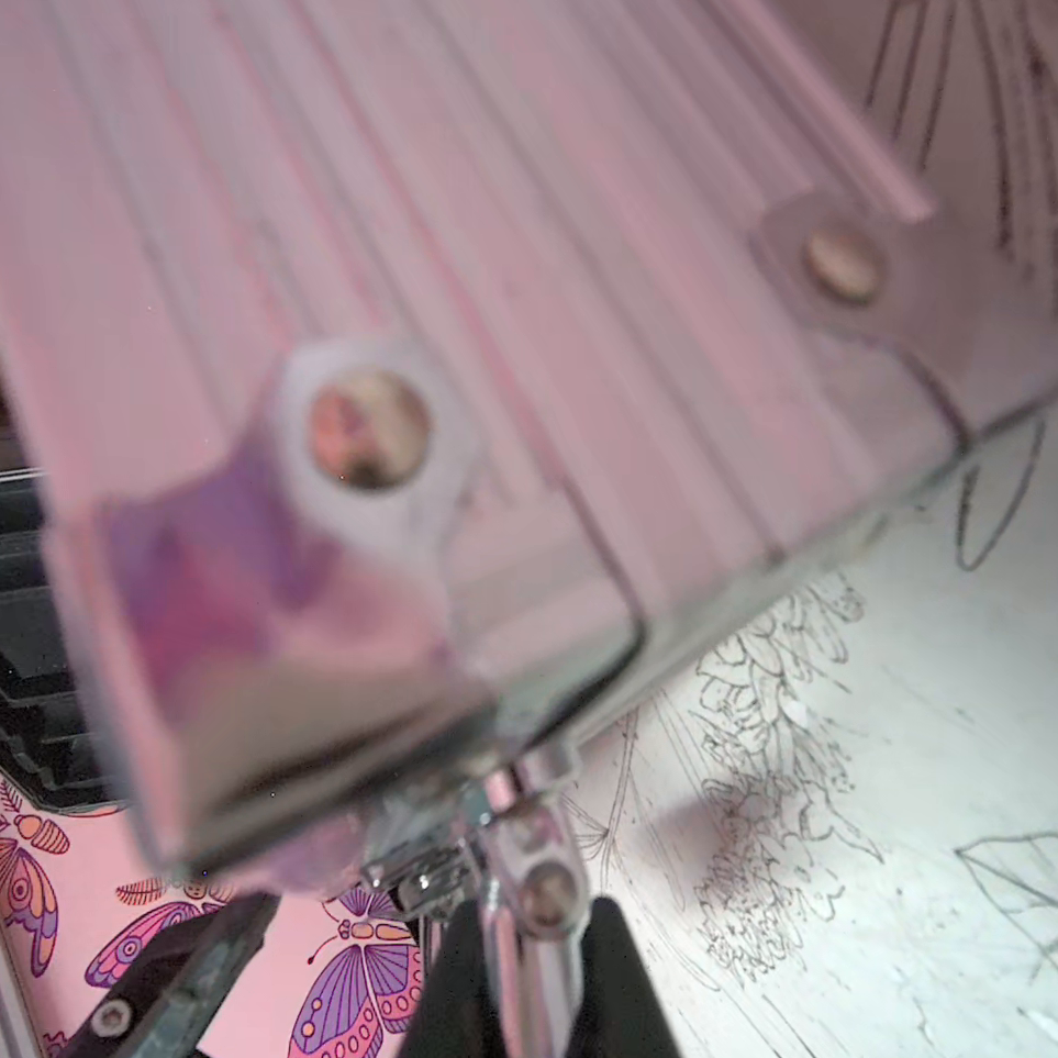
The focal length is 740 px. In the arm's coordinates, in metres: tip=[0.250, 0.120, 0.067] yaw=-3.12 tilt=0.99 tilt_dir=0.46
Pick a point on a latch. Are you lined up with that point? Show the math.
Latch: pixel (504, 867)
Where the gripper would land if lowered straight down: (841, 689)
Offset right in the image: about -0.001 m
Offset up in the image: about 0.027 m, ignoring height (the point only appears below the landing spot because of the viewpoint)
Image right, in the arm's axes = (cos(yaw), sin(yaw)) = (cos(-3.12), sin(-3.12)) = (-1.000, -0.022)
Image up, in the arm's axes = (-sin(yaw), cos(yaw)) = (0.022, -1.000)
Move = offset right * image right + offset up * image up = -0.001 * (-1.000, -0.022) + 0.027 * (0.022, -1.000) = (0.002, -0.027) m
Goal = tip + move = (0.250, 0.120) + (0.002, -0.027) = (0.252, 0.093) m
Length of the move = sqrt(0.002^2 + (-0.027)^2) = 0.027 m
Lined up (within 0.02 m)? 0.027 >= 0.02, so no
